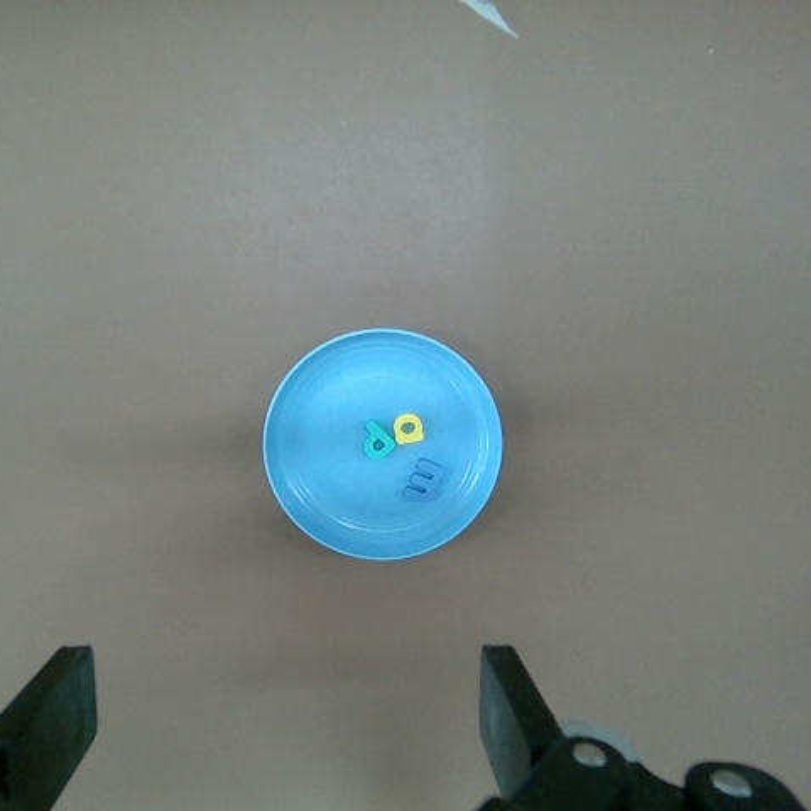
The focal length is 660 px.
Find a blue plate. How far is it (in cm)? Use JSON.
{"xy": [377, 497], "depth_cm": 56.7}
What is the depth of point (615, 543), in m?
0.57
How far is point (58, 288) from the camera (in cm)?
55.6
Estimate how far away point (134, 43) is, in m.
0.52
